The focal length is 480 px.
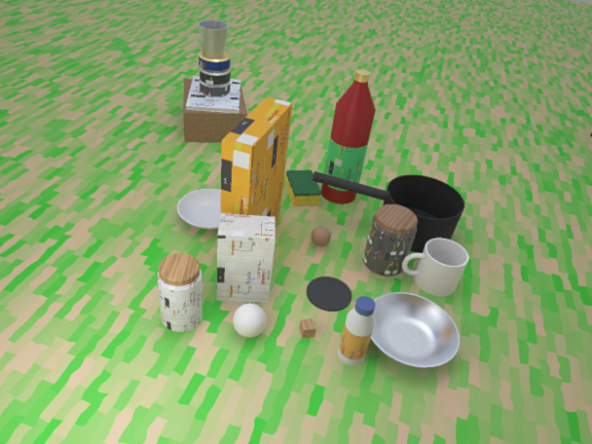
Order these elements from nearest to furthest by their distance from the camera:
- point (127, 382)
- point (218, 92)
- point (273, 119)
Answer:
point (127, 382), point (273, 119), point (218, 92)

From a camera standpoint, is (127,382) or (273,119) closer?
(127,382)

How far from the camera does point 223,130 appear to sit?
1.32 metres

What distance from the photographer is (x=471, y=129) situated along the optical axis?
1.59 metres

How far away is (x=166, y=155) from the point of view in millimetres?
1261

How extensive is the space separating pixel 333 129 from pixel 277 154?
206 mm

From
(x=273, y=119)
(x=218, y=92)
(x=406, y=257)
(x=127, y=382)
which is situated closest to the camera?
(x=127, y=382)

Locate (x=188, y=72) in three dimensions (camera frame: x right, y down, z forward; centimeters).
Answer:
(-38.2, -53.0, 170.6)

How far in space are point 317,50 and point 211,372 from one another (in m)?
1.61

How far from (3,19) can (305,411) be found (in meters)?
2.02

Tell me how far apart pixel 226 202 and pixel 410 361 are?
0.42m

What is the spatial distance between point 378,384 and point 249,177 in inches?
15.76

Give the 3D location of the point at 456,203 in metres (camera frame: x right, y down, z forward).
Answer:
(0.360, -0.041, 1.101)

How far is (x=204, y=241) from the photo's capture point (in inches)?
39.81

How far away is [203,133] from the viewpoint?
1317 millimetres

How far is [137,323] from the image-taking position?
2.711ft

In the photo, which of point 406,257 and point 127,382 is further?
point 406,257

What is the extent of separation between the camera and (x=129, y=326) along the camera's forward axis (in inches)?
32.26

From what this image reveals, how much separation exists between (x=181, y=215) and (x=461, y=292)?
1.964 feet

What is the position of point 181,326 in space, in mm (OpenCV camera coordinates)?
(-193, 176, 808)

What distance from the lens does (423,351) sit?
0.84 metres

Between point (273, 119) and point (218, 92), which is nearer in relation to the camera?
point (273, 119)

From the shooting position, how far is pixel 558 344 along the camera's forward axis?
90.1 cm
